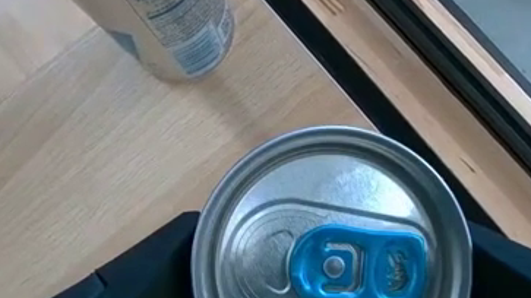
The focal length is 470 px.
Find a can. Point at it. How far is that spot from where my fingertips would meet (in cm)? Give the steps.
Where the fingertips would meet: pixel (332, 230), depth ≈ 10.9 cm
Can: pixel (331, 260), depth ≈ 8.8 cm
Forward = object depth - fingertip depth = 8.8 - 10.9 = -2.1 cm
Right of the fingertips ≈ -0.2 cm
Down from the fingertips ≈ 0.2 cm
Distance = sqrt(forward^2 + right^2 + down^2) = sqrt((-2.1)^2 + (-0.2)^2 + 0.2^2) = 2.1 cm
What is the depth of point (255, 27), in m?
0.236
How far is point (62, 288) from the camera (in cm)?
22.2
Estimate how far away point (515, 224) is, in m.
0.365
